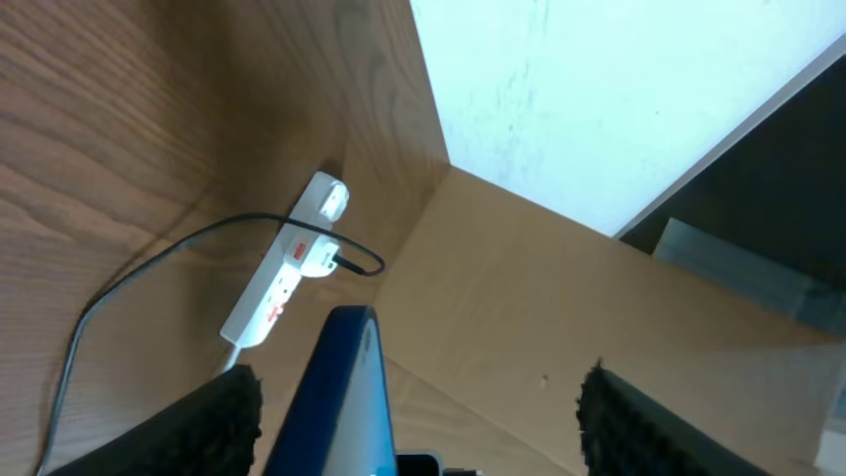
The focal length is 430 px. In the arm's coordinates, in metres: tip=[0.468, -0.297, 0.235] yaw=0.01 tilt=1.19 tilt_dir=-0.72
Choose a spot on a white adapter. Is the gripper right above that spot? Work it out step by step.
White adapter: at (304, 250)
Spot straight below the gripper: left of the picture
Offset right in the picture ≈ 0.088 m
Offset up in the picture ≈ -0.298 m
Picture right, in the arm's axes = (cos(yaw), sin(yaw)) = (cos(0.01), sin(0.01)) = (1.000, 0.010)
Picture up, in the arm's axes = (-sin(yaw), cos(yaw)) = (-0.010, 1.000)
Move = offset right × picture right + offset up × picture up = 0.088 × (1.000, 0.010) + (-0.298) × (-0.010, 1.000) = (0.091, -0.297) m
Goal = tip + move = (0.468, -0.297) + (0.091, -0.297) = (0.559, -0.594) m
Length of the move = √(0.091² + (-0.297)²) = 0.311 m
Lined up (within 0.02 m)? 0.311 ≥ 0.02, so no
